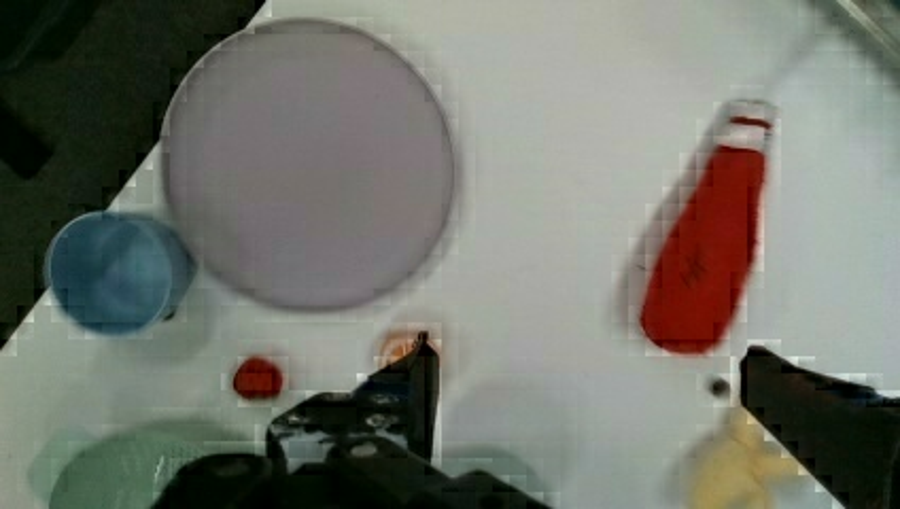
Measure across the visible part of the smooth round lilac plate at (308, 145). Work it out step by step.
True span ≈ 22.3 cm
Opposite edges: (164, 164), (453, 164)
Span in the image = 453 − 164 = 289 px
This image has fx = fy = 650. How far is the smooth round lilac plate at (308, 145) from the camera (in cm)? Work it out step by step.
Depth = focal length × true span ÷ span in the image = 650 × 22.3 ÷ 289 = 50.2 cm
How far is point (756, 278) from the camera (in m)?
0.526
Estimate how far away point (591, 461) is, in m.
0.517
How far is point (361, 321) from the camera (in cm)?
52.0
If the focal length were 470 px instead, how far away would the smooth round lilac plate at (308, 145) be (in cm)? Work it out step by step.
Depth = focal length × true span ÷ span in the image = 470 × 22.3 ÷ 289 = 36.3 cm
